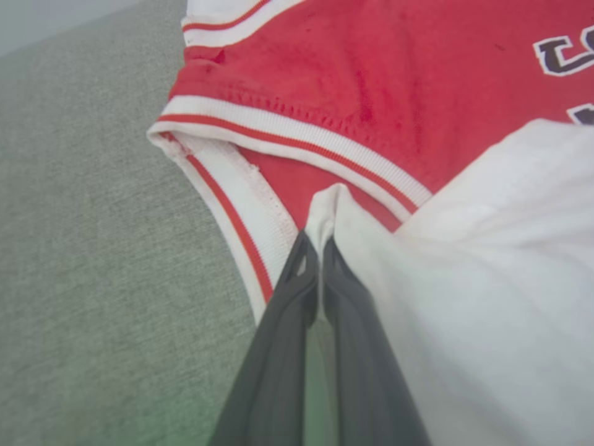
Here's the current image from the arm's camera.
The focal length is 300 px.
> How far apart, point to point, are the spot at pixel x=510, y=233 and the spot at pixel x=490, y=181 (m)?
Roughly 0.021 meters
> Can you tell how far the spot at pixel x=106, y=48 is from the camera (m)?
Roughly 0.190 meters
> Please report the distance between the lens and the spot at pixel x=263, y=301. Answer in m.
Roughly 0.100 meters
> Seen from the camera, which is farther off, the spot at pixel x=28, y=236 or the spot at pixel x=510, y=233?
The spot at pixel x=28, y=236
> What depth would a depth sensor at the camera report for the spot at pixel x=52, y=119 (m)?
Roughly 0.167 meters
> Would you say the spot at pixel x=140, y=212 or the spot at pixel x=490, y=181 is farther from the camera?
The spot at pixel x=140, y=212
